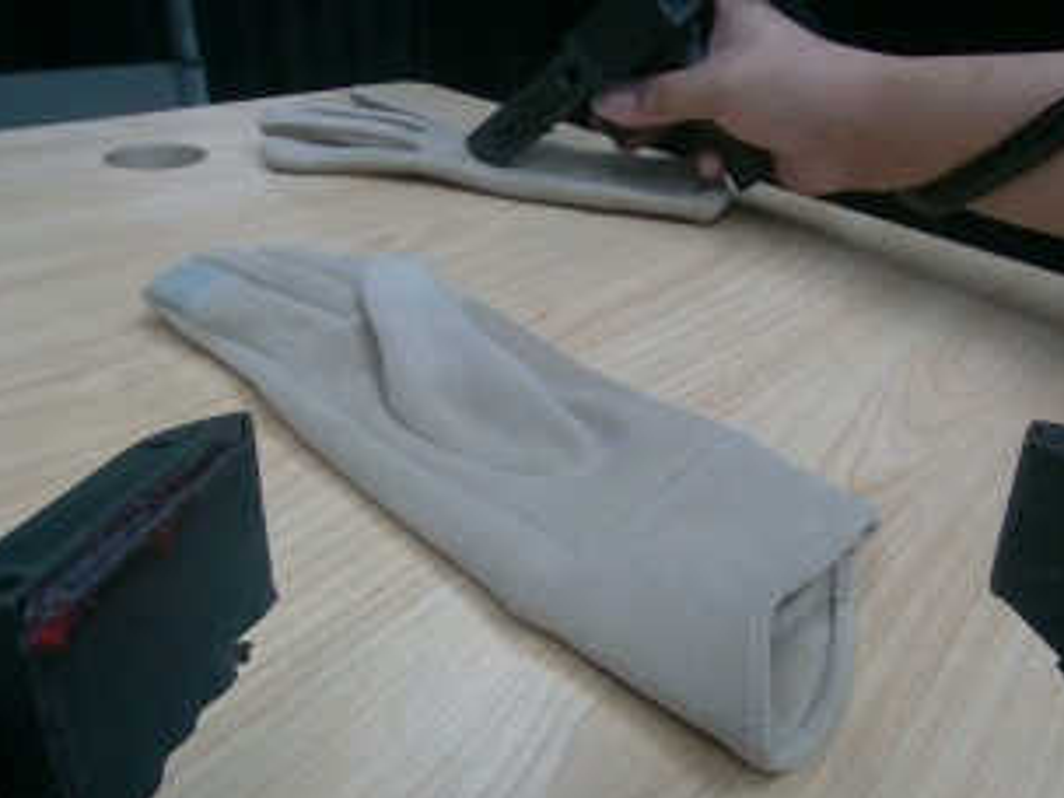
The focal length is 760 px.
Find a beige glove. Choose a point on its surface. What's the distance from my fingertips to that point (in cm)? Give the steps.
Where the fingertips would meet: pixel (625, 471), depth: about 11.4 cm
Beige glove: pixel (372, 138), depth: about 40.2 cm
Forward = object depth - fingertip depth = 40.2 - 11.4 = 28.8 cm
Right of the fingertips: about -10.9 cm
Down from the fingertips: about -15.7 cm
Total distance = sqrt(forward^2 + right^2 + down^2) = sqrt(28.8^2 + (-10.9)^2 + (-15.7)^2) = 34.6 cm
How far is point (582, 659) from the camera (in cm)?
15.9
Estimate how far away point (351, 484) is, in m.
0.201
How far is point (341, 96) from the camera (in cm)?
54.6
